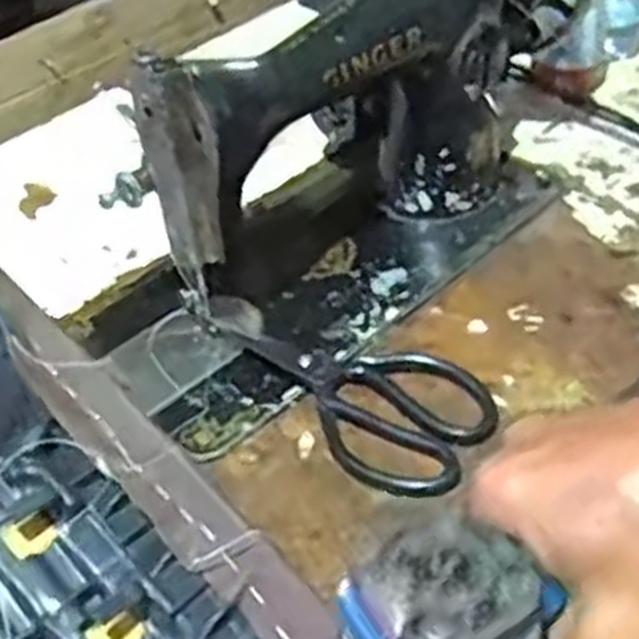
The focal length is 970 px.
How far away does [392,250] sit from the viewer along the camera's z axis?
0.699 meters

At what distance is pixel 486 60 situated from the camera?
663mm

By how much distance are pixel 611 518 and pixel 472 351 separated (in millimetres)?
327

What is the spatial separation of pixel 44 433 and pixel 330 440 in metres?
0.163

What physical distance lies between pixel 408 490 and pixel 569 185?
317mm

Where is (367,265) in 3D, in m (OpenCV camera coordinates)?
(0.034, -0.039, 0.694)

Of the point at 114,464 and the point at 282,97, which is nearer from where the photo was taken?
the point at 114,464

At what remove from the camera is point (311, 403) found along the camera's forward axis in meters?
0.589

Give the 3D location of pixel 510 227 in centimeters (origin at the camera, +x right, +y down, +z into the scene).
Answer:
(14.0, -6.7, 70.9)

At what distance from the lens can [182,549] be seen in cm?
44.9

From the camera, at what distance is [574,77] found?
801 mm

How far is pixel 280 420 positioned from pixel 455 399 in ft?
0.344

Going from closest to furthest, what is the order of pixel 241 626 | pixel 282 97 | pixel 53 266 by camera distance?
pixel 241 626
pixel 282 97
pixel 53 266

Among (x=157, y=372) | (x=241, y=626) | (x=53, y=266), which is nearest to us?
(x=241, y=626)

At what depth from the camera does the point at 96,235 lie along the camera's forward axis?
0.744 metres

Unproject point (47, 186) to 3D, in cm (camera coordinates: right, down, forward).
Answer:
(-22.4, -10.9, 79.7)

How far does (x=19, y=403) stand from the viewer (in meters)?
0.502

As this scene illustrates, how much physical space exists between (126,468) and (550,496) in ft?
0.812

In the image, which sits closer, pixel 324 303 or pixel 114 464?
pixel 114 464

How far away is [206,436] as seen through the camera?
58.0cm

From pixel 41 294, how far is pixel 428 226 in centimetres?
28.6

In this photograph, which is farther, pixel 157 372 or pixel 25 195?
pixel 25 195

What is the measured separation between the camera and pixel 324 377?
591 mm
